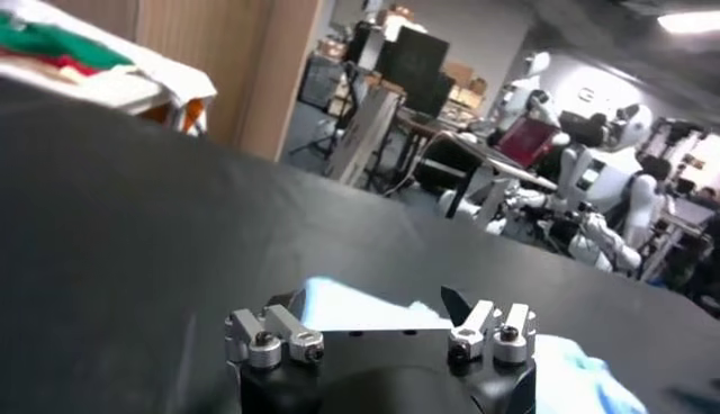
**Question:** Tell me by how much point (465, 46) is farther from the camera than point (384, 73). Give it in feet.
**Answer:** Around 14.8 feet

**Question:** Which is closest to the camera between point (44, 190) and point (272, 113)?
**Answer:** Point (44, 190)

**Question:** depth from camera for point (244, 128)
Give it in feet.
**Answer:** Around 6.0 feet

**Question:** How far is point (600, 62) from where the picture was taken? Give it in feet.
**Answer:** Around 21.0 feet

